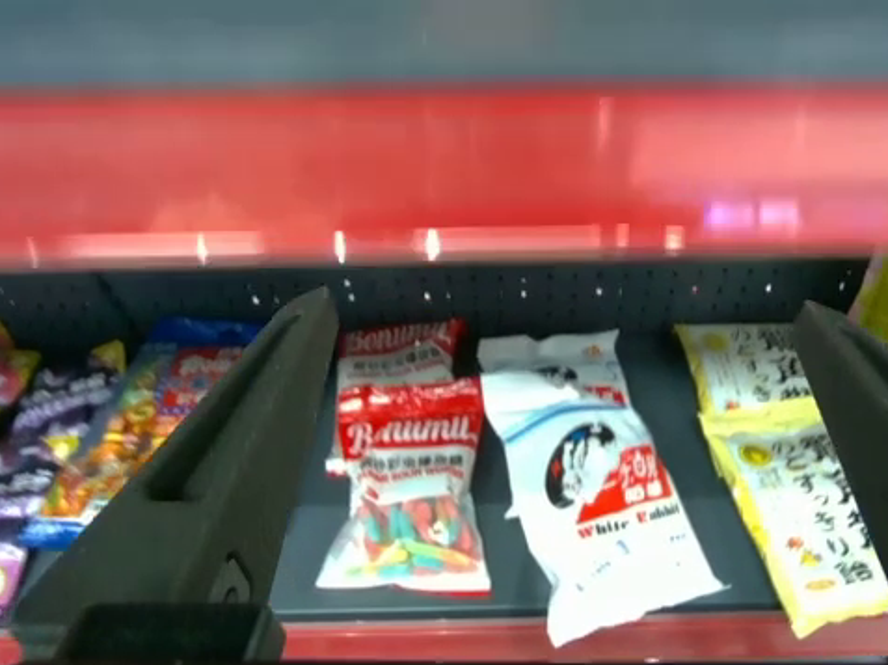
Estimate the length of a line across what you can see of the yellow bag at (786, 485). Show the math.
Real size ≈ 18.9 cm
Edges: (754, 408), (842, 621)
Size in pixels = sqrt((842 - 754)^2 + (621 - 408)^2) = 230 px
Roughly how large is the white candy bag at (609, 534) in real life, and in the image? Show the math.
Real size ≈ 18.3 cm
Edges: (558, 386), (638, 618)
Size in pixels = sqrt((638 - 558)^2 + (618 - 386)^2) = 245 px
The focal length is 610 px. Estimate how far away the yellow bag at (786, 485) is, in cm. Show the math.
Depth = focal length * real size / size in pixels = 610 * 18.9 / 230 = 50.1 cm
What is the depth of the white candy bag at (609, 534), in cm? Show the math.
Depth = focal length * real size / size in pixels = 610 * 18.3 / 245 = 45.6 cm
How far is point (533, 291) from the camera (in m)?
0.606
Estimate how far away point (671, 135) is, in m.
0.147
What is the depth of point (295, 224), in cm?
15.2
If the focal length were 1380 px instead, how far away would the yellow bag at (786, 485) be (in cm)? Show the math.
Depth = focal length * real size / size in pixels = 1380 * 18.9 / 230 = 113.4 cm
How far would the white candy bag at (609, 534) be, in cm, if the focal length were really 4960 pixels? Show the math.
Depth = focal length * real size / size in pixels = 4960 * 18.3 / 245 = 370.5 cm
